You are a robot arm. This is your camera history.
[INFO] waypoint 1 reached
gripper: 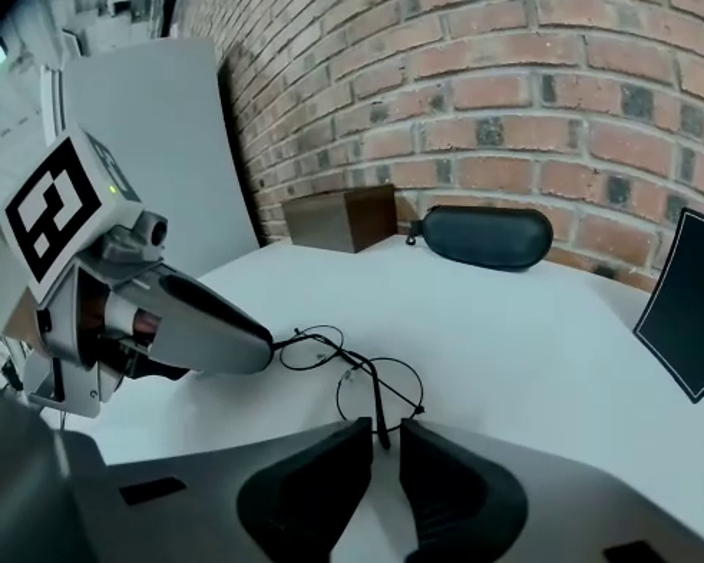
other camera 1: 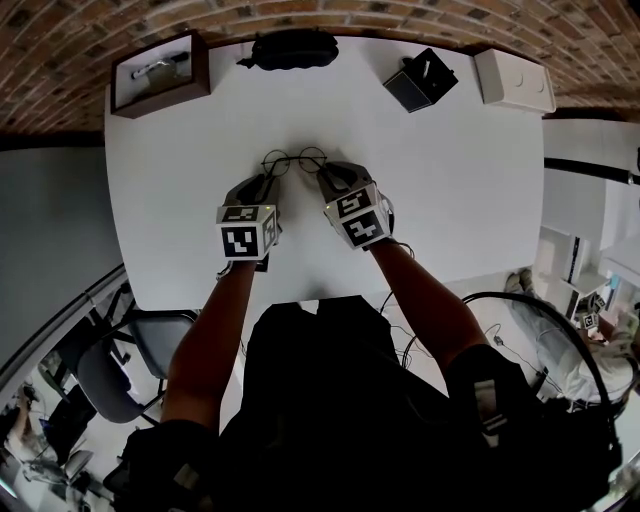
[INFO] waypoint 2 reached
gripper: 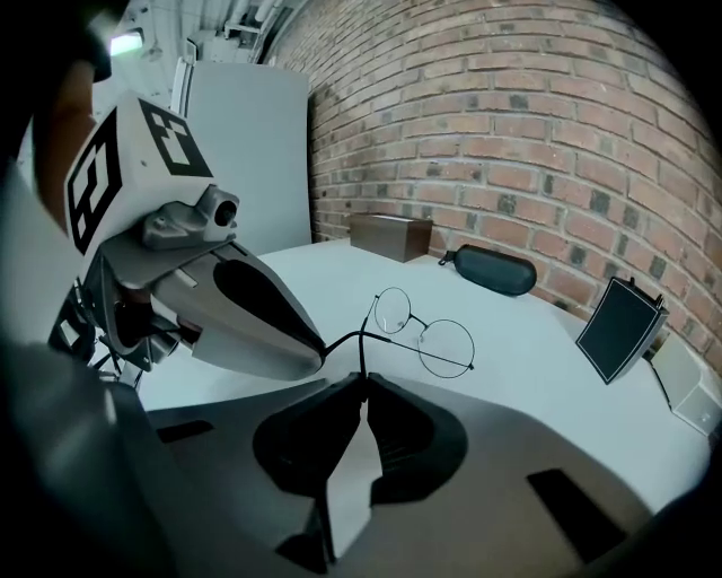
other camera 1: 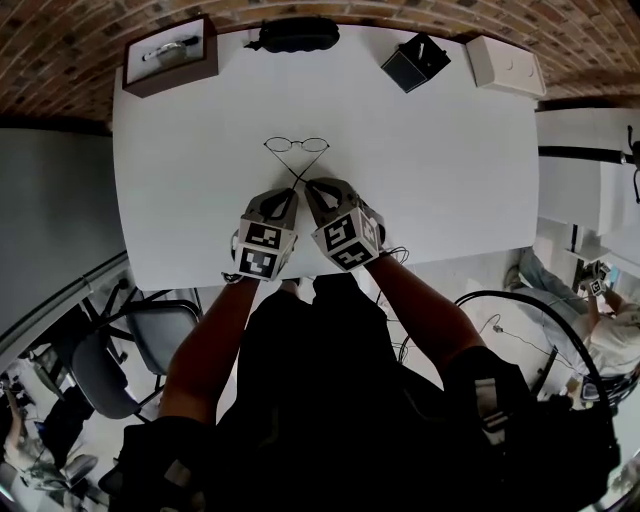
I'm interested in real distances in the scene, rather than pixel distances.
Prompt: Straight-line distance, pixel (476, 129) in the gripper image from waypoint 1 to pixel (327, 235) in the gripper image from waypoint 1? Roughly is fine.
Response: Approximately 288 mm.

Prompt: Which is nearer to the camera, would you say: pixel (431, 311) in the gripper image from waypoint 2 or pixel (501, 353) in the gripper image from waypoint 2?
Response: Pixel (501, 353) in the gripper image from waypoint 2.

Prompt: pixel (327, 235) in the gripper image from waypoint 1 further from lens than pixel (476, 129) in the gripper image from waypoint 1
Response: Yes.

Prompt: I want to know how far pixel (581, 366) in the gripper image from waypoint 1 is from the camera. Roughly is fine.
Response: Approximately 95 mm.

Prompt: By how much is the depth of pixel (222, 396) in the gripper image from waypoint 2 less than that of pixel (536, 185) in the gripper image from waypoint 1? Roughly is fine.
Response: 97 mm.

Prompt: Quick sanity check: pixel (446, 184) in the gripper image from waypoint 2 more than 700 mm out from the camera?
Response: No.

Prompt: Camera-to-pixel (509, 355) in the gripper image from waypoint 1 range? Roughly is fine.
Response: Approximately 124 mm.

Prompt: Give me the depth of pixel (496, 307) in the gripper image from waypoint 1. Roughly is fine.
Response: Approximately 173 mm.

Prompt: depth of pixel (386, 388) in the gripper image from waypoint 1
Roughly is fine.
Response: Approximately 130 mm.

